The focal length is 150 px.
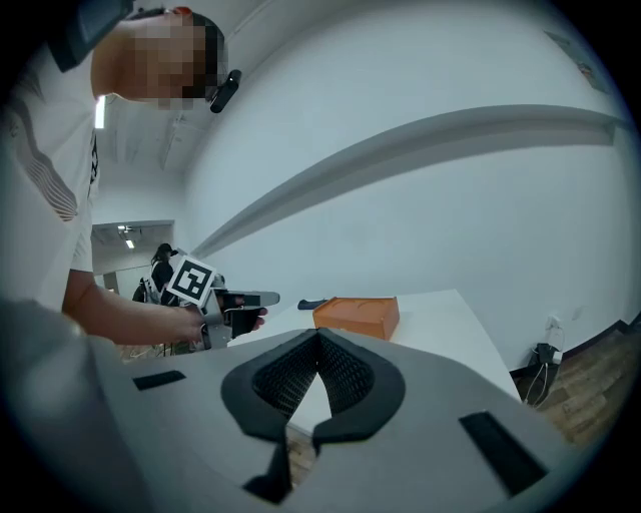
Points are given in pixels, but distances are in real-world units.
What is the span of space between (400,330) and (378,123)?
81.9 cm

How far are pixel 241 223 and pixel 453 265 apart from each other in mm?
1628

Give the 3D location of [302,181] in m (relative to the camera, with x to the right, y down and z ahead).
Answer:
(-0.109, -0.450, 0.891)

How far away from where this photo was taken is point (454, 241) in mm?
569

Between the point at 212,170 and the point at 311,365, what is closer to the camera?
the point at 311,365

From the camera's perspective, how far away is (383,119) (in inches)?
20.29

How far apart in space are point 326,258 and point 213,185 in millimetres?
1501

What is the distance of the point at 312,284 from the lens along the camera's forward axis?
1014mm

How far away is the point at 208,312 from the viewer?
0.628 feet

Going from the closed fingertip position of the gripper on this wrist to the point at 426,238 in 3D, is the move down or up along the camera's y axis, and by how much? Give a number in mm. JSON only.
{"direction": "up", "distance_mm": 123}

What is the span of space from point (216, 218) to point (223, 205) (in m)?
0.21

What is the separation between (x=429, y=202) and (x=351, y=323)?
64.9cm

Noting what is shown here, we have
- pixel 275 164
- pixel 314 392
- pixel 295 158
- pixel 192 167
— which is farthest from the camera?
pixel 192 167

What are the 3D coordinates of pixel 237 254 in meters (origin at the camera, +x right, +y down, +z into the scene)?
(-0.868, 0.014, 1.478)

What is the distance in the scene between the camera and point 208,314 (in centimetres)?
19.1

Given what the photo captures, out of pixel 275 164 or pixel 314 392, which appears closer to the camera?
pixel 314 392

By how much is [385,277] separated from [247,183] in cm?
115.0

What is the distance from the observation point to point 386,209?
2.364 ft

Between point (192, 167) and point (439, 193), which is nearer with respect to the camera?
point (439, 193)

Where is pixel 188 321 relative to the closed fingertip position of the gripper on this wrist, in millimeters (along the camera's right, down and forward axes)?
(-212, 59, 85)

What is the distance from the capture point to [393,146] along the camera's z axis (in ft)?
2.09

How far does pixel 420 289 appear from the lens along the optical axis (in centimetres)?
67.5

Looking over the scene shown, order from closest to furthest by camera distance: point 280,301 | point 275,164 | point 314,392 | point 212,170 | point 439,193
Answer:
point 314,392 < point 439,193 < point 275,164 < point 280,301 < point 212,170

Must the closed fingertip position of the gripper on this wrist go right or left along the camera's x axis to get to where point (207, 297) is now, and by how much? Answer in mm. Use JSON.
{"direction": "left", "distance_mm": 167}

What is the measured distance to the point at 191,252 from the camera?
2064mm

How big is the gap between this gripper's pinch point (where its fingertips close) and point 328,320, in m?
0.37

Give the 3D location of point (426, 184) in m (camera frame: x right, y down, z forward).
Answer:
(0.507, -0.330, 0.603)
